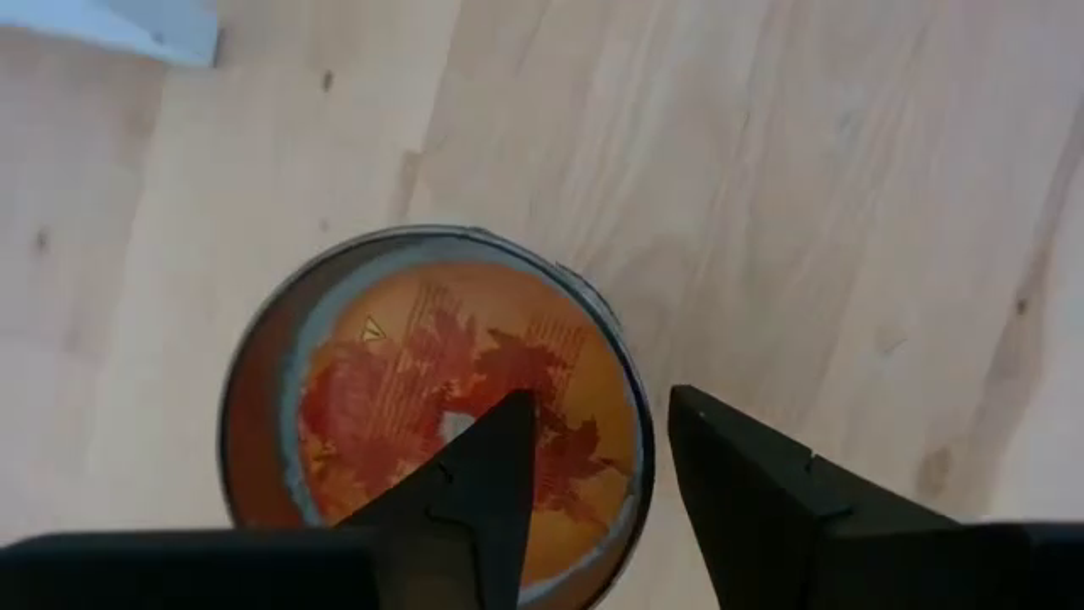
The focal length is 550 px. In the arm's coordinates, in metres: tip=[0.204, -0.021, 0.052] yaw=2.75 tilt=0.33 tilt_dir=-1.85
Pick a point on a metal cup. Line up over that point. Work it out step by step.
Metal cup: at (390, 390)
Going straight down, the gripper lands at: (597, 406)
Offset right in the picture ≈ -0.038 m
Offset up in the picture ≈ 0.005 m
Picture right, in the arm's axes = (cos(yaw), sin(yaw)) = (cos(2.75), sin(2.75)) = (-0.924, 0.382)
Picture up, in the arm's axes = (-sin(yaw), cos(yaw)) = (-0.382, -0.924)
Move = offset right × picture right + offset up × picture up = -0.038 × (-0.924, 0.382) + 0.005 × (-0.382, -0.924) = (0.033, -0.019) m
Target = tip + move = (0.204, -0.021) + (0.033, -0.019) = (0.237, -0.040) m
Distance to move = √(0.033² + (-0.019)²) = 0.038 m
Already lined up (within 0.02 m)? 0.038 ≥ 0.02, so no
